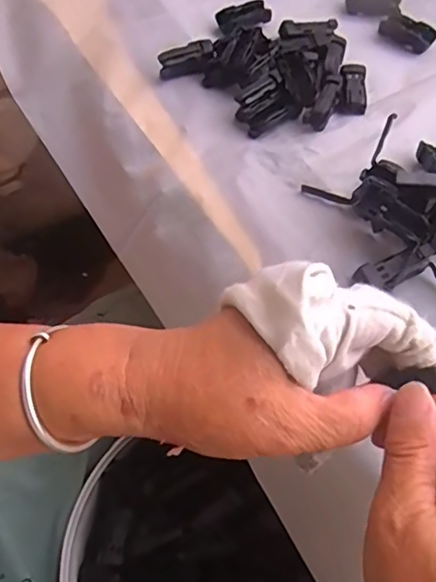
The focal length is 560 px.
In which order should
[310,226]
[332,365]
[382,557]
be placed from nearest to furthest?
[382,557]
[332,365]
[310,226]

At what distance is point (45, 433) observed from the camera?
249mm

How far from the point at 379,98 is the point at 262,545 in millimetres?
363

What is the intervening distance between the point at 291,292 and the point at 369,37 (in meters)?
0.370

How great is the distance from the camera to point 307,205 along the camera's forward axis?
0.393m

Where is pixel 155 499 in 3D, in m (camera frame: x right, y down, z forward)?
(-0.052, 0.172, 0.456)

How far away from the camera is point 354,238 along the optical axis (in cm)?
37.3

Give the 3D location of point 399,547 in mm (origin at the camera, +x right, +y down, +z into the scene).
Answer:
(66, 93, 194)

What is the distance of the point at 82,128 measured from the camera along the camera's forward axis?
1.518 ft

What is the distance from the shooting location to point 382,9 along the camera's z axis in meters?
0.498

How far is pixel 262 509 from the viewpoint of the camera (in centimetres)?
44.5

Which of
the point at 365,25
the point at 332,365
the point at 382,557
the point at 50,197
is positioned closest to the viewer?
the point at 382,557

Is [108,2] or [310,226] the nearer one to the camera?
[310,226]

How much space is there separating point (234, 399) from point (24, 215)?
2.501ft

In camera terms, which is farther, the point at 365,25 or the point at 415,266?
the point at 365,25

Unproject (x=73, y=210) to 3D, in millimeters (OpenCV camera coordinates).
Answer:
(-229, -127, 910)

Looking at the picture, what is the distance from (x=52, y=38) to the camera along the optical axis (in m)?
0.506

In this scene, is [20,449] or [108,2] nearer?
[20,449]

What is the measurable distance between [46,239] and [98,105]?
20.24 inches

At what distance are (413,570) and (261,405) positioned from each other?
79 millimetres

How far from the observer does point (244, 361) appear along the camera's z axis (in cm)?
21.1

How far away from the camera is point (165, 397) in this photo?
215 mm

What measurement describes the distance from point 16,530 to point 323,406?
1.078ft
